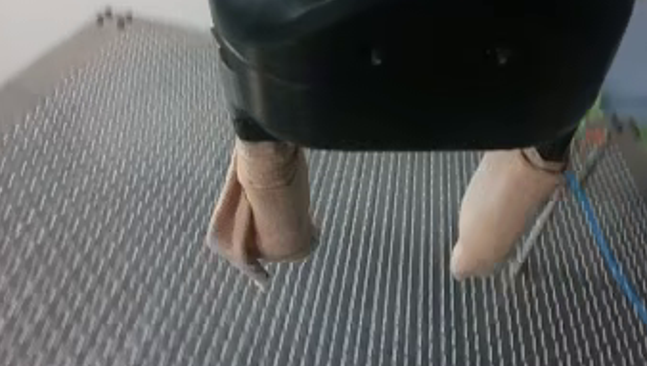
point (x=385, y=194) depth value: 630 mm.
point (x=184, y=91) observed depth: 742 mm.
camera-to-point (x=263, y=338) distance: 455 mm.
point (x=521, y=307) distance from lens: 521 mm.
point (x=335, y=232) z distance from camera: 568 mm.
Distance (point (x=201, y=158), point (x=192, y=146)): 24 mm.
point (x=201, y=158) depth: 636 mm.
depth at point (x=192, y=146): 651 mm.
